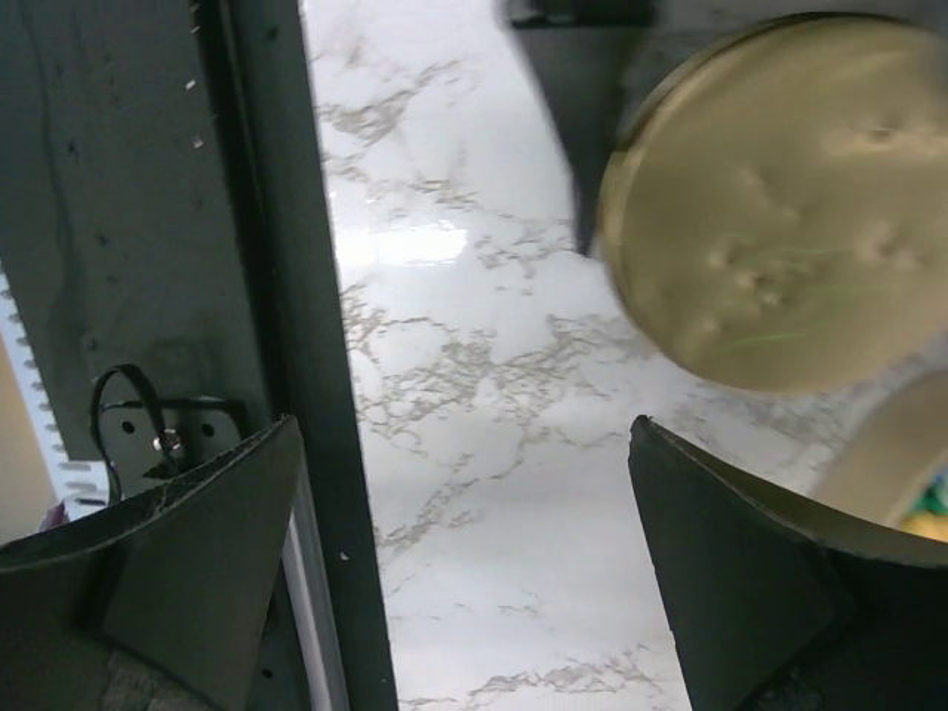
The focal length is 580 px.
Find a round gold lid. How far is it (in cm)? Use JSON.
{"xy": [775, 200], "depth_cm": 12.3}
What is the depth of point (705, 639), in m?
0.10
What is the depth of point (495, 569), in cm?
26.0
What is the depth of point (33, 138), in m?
0.23
